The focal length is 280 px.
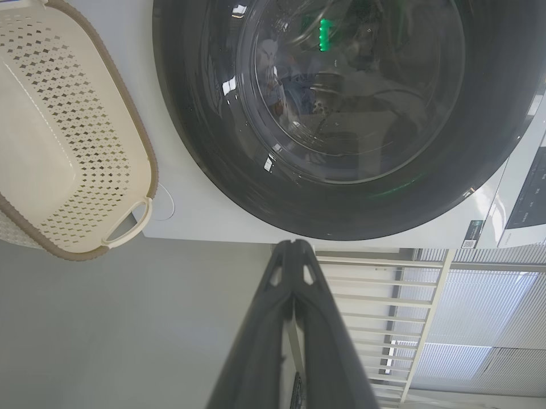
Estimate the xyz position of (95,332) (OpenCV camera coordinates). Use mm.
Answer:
(-322, 232, 531)

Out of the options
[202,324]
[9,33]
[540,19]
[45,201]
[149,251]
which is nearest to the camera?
[540,19]

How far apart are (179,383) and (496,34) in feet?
3.254

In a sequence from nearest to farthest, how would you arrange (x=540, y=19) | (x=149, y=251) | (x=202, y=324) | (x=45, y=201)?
(x=540, y=19) < (x=45, y=201) < (x=149, y=251) < (x=202, y=324)

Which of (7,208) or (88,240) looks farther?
(88,240)

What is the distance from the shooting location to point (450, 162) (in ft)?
1.176

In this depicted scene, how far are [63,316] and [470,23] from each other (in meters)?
0.715

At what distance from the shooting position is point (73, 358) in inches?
19.04

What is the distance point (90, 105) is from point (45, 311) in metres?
0.321

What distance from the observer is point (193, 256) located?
0.886 meters

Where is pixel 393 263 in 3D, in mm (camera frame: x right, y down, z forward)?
(662, 324, 1473)

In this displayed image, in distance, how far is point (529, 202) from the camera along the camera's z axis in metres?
0.387

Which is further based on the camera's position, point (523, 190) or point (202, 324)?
point (202, 324)

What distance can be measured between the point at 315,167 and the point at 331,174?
0.029 m

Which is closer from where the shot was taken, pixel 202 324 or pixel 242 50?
pixel 242 50

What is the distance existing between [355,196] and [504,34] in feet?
0.889

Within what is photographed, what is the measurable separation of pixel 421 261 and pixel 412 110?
128.3cm

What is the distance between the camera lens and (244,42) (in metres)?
0.379

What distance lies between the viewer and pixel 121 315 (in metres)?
0.598

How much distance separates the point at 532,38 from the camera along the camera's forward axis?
0.258 metres

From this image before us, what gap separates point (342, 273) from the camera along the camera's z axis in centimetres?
162.8

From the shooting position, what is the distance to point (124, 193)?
1.608ft

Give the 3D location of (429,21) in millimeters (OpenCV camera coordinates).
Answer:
(195, -230, 318)
